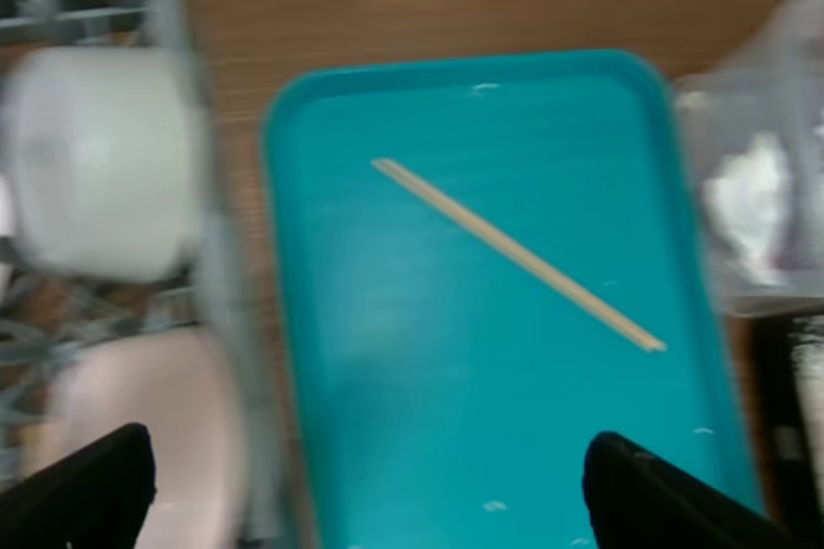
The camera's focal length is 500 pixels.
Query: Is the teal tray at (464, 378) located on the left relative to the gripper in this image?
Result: No
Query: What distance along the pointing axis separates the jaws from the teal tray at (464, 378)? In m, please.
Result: 0.202
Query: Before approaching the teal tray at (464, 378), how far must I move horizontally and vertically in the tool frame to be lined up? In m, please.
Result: right: 0.063 and down: 0.140
